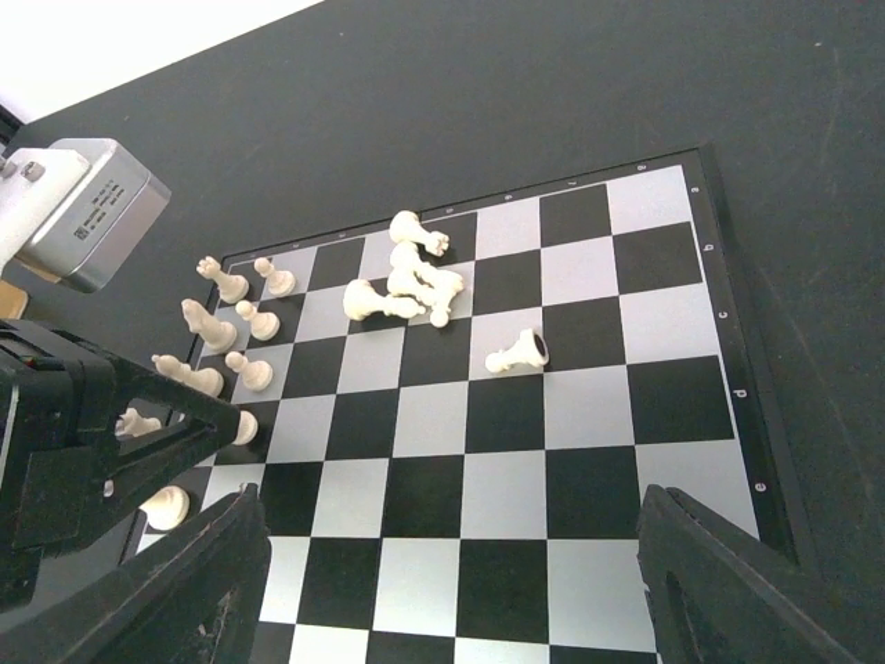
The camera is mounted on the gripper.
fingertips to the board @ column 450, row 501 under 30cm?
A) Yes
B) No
A) Yes
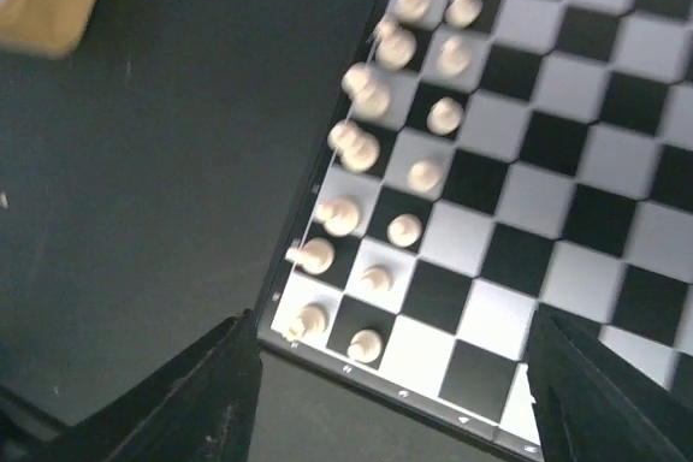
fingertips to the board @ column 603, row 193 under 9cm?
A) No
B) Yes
A) No
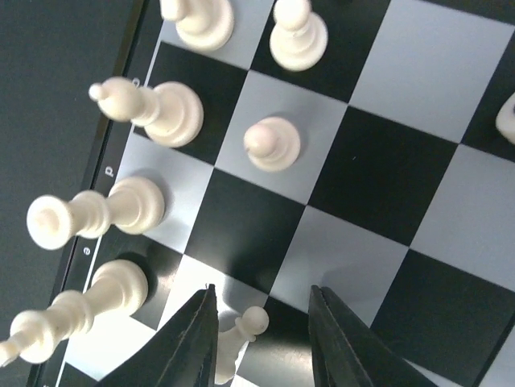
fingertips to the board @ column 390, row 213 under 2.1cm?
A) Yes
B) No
B) No
